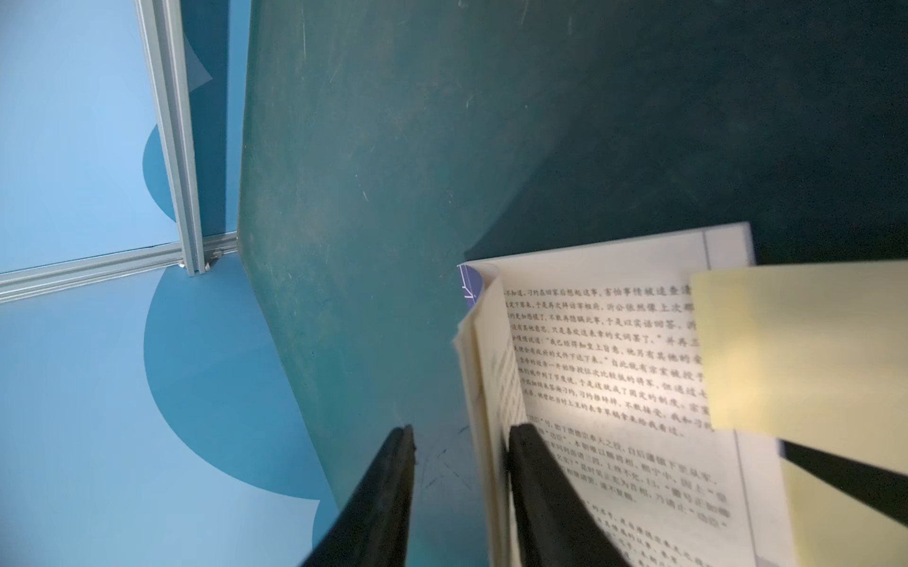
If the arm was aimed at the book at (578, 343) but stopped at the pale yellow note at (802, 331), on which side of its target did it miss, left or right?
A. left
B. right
B

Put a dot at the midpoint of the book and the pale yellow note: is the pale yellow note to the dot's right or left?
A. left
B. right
B

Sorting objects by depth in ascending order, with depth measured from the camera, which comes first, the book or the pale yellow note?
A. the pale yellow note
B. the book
A

